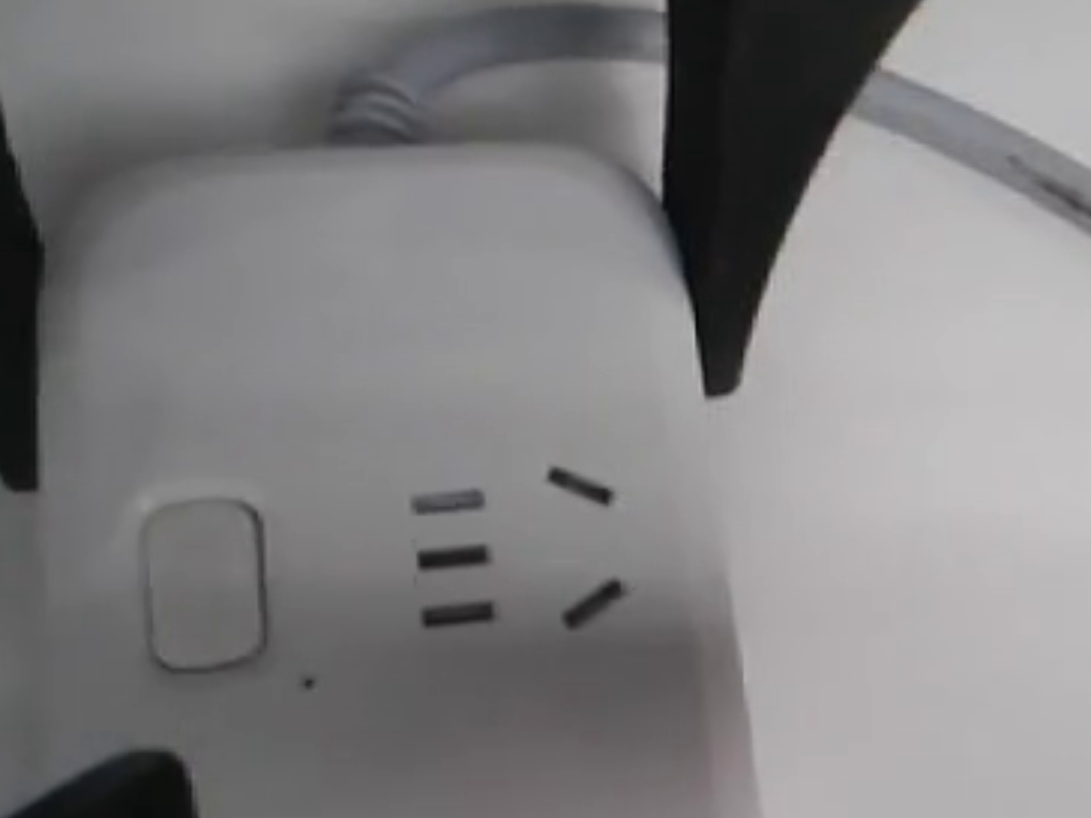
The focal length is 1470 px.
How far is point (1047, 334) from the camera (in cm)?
20.6
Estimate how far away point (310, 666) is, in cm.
14.7
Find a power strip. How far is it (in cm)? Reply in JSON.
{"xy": [382, 543], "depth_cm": 15.1}
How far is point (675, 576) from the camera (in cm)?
15.6
